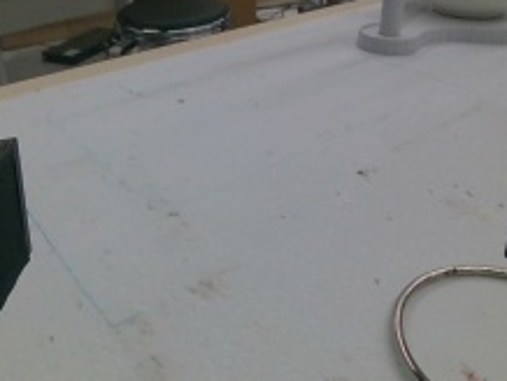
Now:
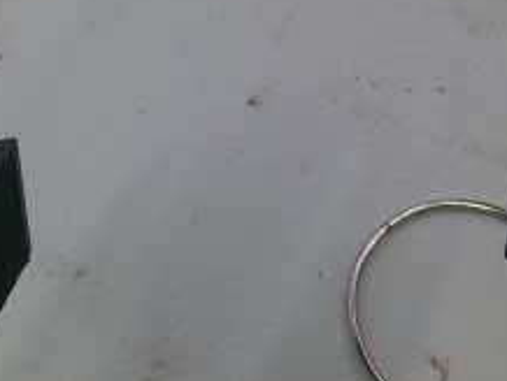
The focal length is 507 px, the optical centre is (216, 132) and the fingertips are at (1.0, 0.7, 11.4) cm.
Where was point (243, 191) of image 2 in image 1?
[331, 214]
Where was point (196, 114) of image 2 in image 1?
[312, 166]
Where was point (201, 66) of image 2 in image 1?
[328, 145]
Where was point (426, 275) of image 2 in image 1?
[479, 313]
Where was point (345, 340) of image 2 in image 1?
[386, 330]
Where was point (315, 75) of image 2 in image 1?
[420, 174]
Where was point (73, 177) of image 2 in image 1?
[198, 168]
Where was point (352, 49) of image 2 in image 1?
[457, 171]
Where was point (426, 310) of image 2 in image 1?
[473, 337]
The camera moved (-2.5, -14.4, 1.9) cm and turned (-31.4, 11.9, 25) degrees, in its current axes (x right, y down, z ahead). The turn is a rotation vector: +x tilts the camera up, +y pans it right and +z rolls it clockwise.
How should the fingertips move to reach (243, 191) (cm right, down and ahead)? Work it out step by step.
Same point in image 1: (331, 214)
Lens distortion: small
With the camera's turn undone = (331, 214) rotated by (31.4, -11.9, -25) degrees = (191, -103)
Disparity in y = -103 - 191 = -294 px
Pixels from centre = -103 - 132 = -235 px
Depth = (focal length * move down - pixels from centre * move ahead) / disparity = (507 * (-14.4) - (-235) * 1.9) / (-294) = (-7300.8 - (-446.5)) / (-294) = -6854.3 / (-294) = 23.3 cm
Right of the camera = (x - centre x) * depth / focal length = (243 - 216) * 23.3 / 507 = 1.2 cm
Down from the camera = (y - centre y) * depth / focal length = (191 - 132) * 23.3 / 507 = 2.7 cm
From the fingertips = (right, down, depth) - fingertips = (1.2, 2.7, 23.3) - (1.0, 0.7, 11.4) = (0.2, 2.0, 11.9) cm
Is that point where the fingertips would close? no
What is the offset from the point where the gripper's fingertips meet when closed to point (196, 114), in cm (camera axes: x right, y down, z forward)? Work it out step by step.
Same point in image 1: (312, 166)
Lens distortion: small
With the camera's turn undone = (312, 166) rotated by (31.4, -11.9, -25) degrees = (152, -149)
Disparity in y = -149 - 114 = -263 px
Pixels from centre = -149 - 132 = -281 px
Depth = (focal length * move down - pixels from centre * move ahead) / disparity = (507 * (-14.4) - (-281) * 1.9) / (-263) = (-7300.8 - (-533.9)) / (-263) = -6766.9 / (-263) = 25.7 cm
Right of the camera = (x - centre x) * depth / focal length = (196 - 216) * 25.7 / 507 = -1.0 cm
Down from the camera = (y - centre y) * depth / focal length = (114 - 132) * 25.7 / 507 = -0.9 cm
From the fingertips = (right, down, depth) - fingertips = (-1.0, -0.9, 25.7) - (1.0, 0.7, 11.4) = (-2.0, -1.6, 14.3) cm
Is that point where the fingertips would close? no
